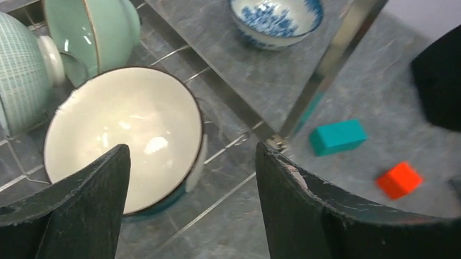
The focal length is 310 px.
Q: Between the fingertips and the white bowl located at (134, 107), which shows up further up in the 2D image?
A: the white bowl located at (134, 107)
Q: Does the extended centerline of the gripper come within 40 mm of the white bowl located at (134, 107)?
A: no
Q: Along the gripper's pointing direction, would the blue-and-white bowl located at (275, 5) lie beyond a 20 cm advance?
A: yes
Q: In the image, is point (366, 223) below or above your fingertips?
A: below
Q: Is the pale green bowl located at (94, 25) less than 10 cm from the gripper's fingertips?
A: no
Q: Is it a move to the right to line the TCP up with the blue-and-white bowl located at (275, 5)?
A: yes
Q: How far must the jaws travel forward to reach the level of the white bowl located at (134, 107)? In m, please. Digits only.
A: 0.074
